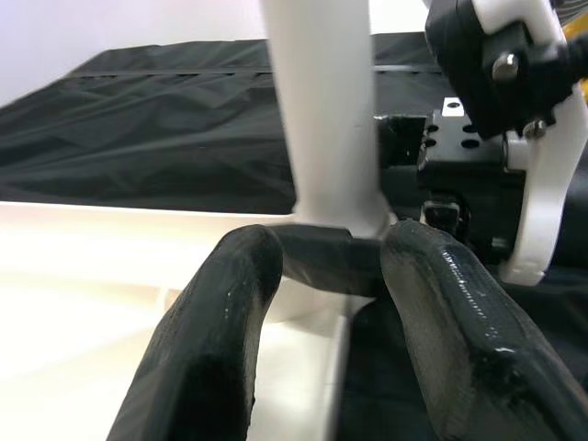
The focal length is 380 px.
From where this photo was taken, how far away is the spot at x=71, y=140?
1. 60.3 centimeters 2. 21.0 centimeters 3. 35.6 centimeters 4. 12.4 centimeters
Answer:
3. 35.6 centimeters
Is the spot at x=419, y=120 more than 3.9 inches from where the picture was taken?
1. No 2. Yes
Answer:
2. Yes
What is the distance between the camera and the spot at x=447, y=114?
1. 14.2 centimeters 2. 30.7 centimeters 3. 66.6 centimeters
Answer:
1. 14.2 centimeters
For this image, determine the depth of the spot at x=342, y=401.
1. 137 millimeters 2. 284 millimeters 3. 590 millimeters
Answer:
1. 137 millimeters
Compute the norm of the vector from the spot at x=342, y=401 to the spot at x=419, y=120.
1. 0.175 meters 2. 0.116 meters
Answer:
2. 0.116 meters
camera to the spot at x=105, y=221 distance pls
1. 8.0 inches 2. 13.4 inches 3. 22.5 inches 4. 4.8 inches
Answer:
1. 8.0 inches
